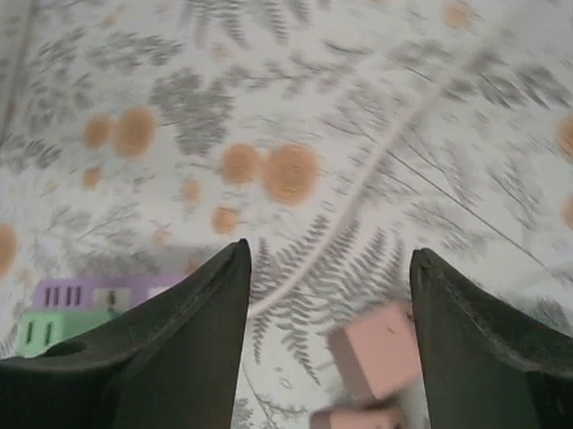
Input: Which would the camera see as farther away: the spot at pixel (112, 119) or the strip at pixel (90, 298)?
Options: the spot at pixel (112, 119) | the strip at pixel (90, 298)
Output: the spot at pixel (112, 119)
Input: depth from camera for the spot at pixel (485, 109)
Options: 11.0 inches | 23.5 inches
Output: 11.0 inches
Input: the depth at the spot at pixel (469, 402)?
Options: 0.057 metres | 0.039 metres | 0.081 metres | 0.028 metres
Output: 0.081 metres
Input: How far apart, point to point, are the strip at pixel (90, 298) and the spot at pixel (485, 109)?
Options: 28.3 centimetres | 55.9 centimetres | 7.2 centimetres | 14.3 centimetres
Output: 28.3 centimetres
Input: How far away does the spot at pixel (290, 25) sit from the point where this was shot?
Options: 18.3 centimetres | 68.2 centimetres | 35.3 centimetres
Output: 35.3 centimetres
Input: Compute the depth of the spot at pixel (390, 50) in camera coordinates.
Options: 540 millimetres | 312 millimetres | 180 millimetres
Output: 312 millimetres
